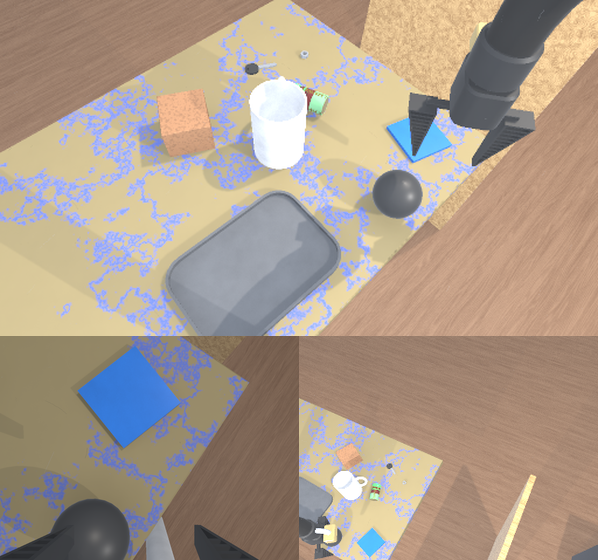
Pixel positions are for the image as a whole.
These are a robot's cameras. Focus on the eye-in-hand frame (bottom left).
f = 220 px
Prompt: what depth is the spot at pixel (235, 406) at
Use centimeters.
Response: 112.7

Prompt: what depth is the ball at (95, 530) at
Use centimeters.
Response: 16.2

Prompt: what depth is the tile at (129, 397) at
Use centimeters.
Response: 22.0

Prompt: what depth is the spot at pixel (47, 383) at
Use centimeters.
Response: 22.4

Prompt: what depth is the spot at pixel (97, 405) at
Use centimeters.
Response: 21.9

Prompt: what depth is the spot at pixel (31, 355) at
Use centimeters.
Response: 22.4

